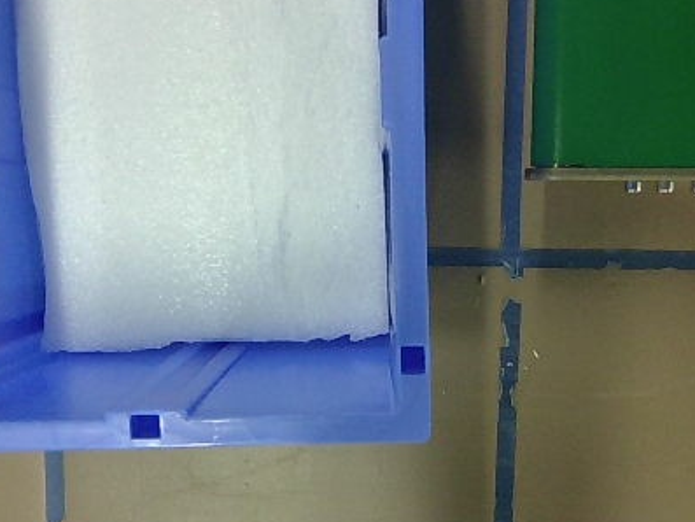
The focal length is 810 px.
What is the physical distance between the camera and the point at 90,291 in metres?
0.385

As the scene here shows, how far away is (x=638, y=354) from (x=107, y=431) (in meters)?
0.266

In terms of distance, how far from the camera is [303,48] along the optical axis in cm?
37.5

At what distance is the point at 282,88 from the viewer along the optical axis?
0.376 meters

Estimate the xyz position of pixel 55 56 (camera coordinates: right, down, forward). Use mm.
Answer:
(-133, -93, 379)

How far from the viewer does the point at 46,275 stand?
0.385m

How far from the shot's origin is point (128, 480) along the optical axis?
1.400 feet

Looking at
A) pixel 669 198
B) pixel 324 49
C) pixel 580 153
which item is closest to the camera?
pixel 580 153

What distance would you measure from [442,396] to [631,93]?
0.576ft

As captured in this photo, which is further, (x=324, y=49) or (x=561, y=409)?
(x=561, y=409)

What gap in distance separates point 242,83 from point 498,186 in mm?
135

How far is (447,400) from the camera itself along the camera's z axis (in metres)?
0.417

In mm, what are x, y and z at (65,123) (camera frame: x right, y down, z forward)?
(-129, -63, 381)

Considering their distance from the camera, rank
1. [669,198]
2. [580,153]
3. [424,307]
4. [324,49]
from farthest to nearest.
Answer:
[669,198] > [324,49] > [580,153] > [424,307]

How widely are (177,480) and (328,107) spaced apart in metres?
0.208

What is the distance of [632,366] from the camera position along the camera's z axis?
0.412 metres

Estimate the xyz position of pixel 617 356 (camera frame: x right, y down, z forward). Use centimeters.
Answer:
(13.9, 4.9, 41.2)

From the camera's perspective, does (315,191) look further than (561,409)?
No

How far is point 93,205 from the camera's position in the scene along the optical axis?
38.2cm

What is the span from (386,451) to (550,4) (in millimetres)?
230

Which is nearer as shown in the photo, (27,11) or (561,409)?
(27,11)

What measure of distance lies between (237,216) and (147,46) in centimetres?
8.6

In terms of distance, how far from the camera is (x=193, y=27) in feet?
1.233
